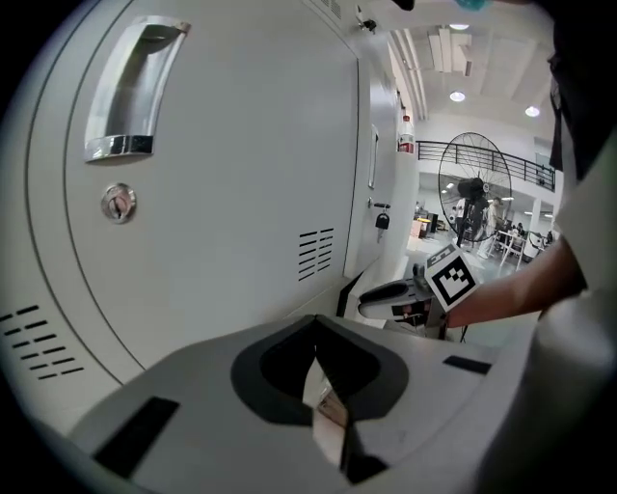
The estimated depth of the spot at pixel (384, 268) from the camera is 50.4 cm.
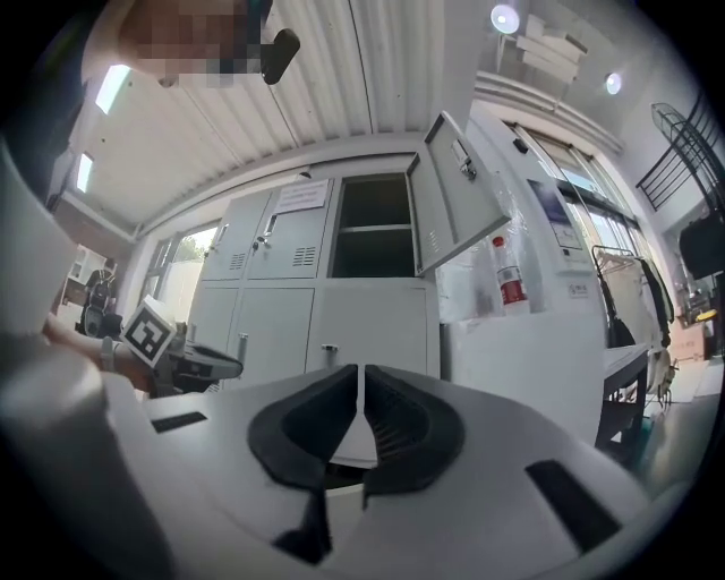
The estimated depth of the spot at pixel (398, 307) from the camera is 38.1 cm.
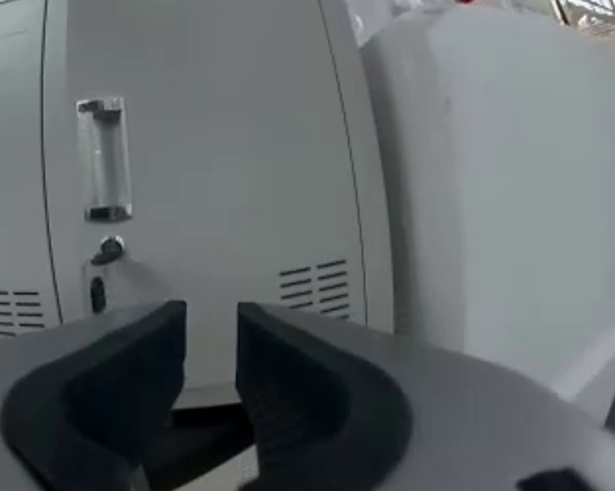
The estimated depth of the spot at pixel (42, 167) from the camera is 17.8 cm.
